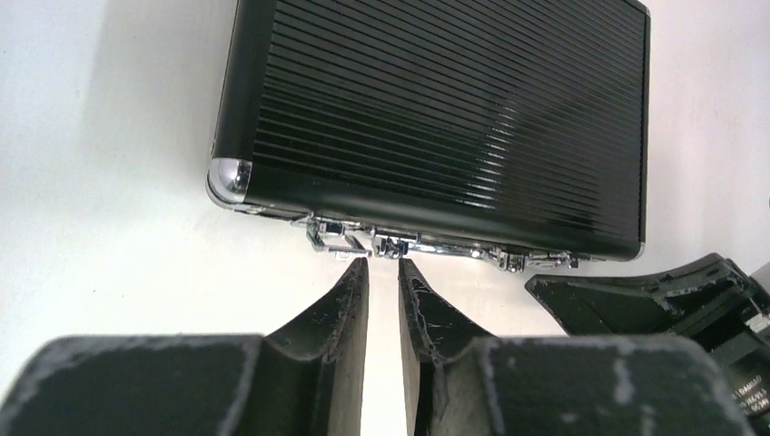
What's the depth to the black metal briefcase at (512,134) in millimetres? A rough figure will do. 233
